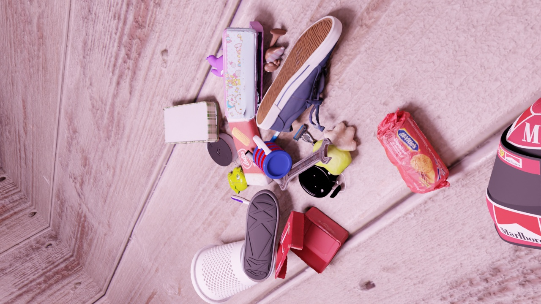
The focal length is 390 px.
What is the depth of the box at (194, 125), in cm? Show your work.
Endpoints: (164, 123), (218, 123)
Actual size ≈ 15.6 cm
Size in pixels = 218 - 164 = 54 px
Distance = focal length · actual size / size in pixels = 390 · 15.6 / 54 = 112.7 cm
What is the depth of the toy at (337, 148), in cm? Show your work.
Endpoints: (339, 122), (339, 175)
Actual size ≈ 11.8 cm
Size in pixels = 175 - 122 = 53 px
Distance = focal length · actual size / size in pixels = 390 · 11.8 / 53 = 86.8 cm
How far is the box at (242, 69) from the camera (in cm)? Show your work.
Endpoints: (240, 27), (241, 121)
Actual size ≈ 21.6 cm
Size in pixels = √((241 - 240)² + (121 - 27)²) = 94 px
Distance = focal length · actual size / size in pixels = 390 · 21.6 / 94 = 89.6 cm
